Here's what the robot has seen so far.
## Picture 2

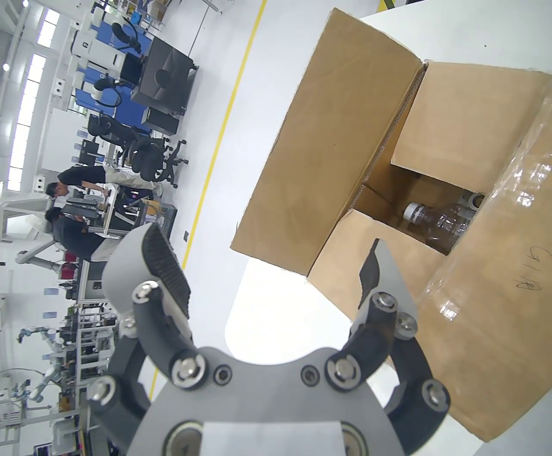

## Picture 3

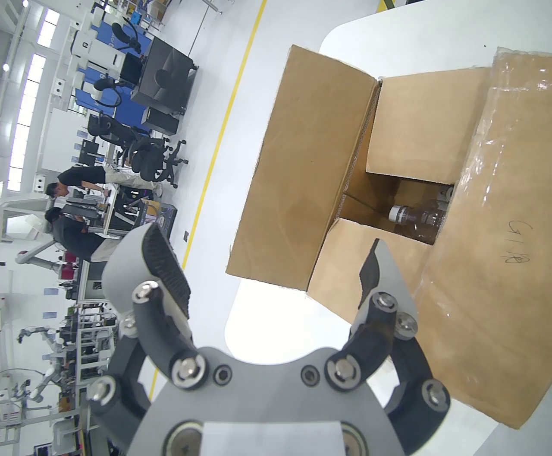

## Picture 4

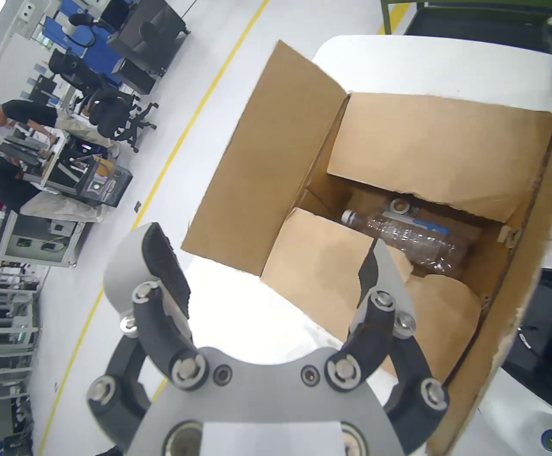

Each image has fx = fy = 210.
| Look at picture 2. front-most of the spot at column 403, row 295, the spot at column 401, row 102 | spot at column 403, row 295 |
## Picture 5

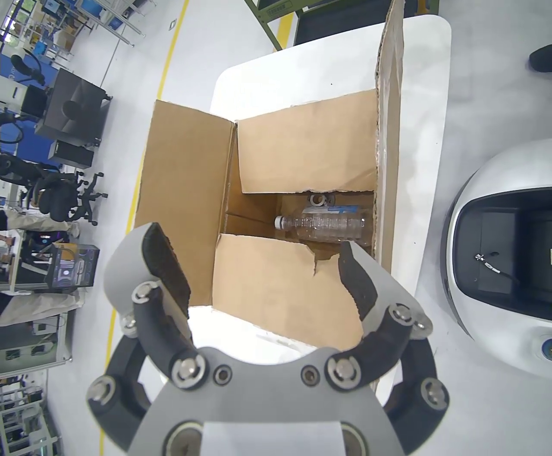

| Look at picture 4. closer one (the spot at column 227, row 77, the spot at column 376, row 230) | spot at column 376, row 230 |
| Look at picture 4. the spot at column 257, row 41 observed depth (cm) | 178 |
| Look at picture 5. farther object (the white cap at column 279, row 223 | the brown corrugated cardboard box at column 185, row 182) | white cap |
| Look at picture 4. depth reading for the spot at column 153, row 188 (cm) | 206 |
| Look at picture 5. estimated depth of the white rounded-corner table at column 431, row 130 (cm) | 33 |
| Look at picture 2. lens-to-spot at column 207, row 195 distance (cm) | 215 |
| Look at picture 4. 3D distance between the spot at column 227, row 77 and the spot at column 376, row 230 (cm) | 216 |
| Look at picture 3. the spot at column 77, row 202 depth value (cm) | 258 |
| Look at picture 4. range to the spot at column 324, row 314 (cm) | 25 |
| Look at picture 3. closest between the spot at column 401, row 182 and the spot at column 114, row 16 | spot at column 401, row 182 |
